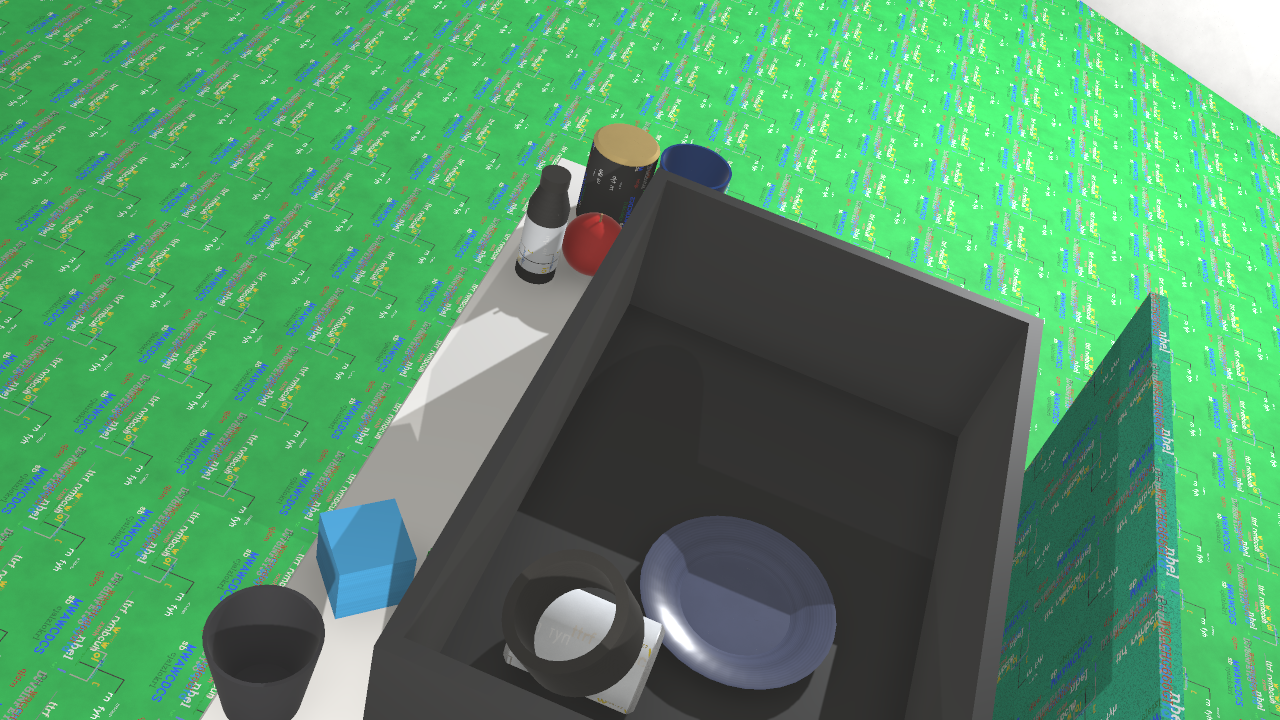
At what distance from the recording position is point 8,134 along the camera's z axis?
218.6 centimetres

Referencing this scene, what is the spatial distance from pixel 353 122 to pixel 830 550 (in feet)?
5.29

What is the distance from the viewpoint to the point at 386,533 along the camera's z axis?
3.228 feet

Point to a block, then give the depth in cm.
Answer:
(364, 557), 96.4 cm

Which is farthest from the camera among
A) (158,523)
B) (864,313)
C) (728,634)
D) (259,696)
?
(158,523)

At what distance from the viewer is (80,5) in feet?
8.20

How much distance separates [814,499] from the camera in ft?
3.91

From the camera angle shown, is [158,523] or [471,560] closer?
[471,560]

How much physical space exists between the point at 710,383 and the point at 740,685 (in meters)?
0.35

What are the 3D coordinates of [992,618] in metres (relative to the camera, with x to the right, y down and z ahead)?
(0.261, 0.191, 0.922)

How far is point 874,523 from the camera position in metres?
1.19

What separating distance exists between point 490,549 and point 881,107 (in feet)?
7.09

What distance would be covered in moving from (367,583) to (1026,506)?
89.7 cm

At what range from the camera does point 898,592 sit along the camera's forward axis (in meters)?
1.14

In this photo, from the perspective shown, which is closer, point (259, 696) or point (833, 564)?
point (259, 696)

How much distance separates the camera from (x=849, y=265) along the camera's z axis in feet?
3.96

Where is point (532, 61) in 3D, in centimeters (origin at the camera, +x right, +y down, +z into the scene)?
(-23.6, -65.5, 273.3)

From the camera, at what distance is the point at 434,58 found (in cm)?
265.4
